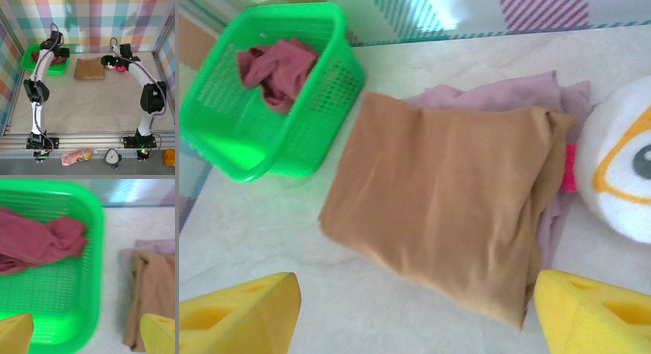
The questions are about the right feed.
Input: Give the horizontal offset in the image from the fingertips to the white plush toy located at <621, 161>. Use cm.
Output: right: 13.1cm
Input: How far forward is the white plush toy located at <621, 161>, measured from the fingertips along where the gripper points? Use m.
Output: 0.101m
